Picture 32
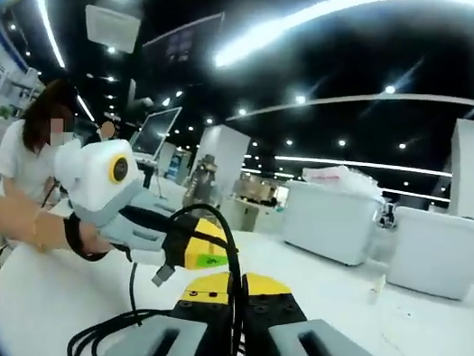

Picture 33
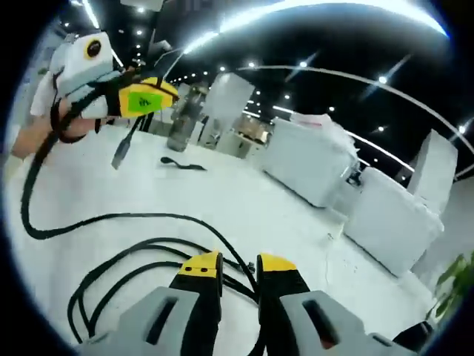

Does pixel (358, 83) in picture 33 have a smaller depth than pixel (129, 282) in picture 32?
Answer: no
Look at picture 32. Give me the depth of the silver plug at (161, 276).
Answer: around 0.17 metres
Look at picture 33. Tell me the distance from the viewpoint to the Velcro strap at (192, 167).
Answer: around 0.39 metres
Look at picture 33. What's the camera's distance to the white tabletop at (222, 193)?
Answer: around 0.34 metres
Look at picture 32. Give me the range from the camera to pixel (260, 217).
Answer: around 3.28 metres
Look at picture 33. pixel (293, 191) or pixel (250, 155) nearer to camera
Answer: pixel (293, 191)
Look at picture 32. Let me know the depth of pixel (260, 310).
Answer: around 0.06 metres
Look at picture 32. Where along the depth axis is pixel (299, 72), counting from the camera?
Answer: around 2.63 metres
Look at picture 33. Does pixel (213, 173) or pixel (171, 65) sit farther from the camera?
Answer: pixel (171, 65)
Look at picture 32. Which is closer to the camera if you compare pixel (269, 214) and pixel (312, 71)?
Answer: pixel (312, 71)
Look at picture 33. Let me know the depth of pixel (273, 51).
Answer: around 2.57 metres
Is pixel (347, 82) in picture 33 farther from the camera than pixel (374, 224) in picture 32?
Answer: yes
